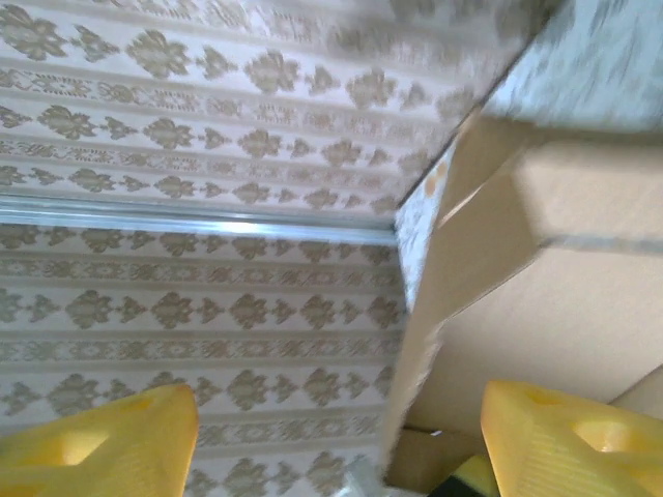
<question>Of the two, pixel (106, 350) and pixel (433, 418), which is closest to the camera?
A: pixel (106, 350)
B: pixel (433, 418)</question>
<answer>B</answer>
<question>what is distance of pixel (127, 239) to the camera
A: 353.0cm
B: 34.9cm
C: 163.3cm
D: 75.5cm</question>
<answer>D</answer>
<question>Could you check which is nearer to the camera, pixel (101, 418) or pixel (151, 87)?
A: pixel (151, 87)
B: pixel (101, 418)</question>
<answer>B</answer>
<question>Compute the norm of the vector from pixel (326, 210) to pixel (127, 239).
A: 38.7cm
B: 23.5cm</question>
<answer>A</answer>
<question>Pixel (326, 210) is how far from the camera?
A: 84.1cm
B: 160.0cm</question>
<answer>A</answer>
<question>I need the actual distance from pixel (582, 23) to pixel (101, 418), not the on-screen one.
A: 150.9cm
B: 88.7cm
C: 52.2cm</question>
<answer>C</answer>
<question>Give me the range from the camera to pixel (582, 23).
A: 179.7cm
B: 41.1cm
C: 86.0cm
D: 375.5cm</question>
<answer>B</answer>
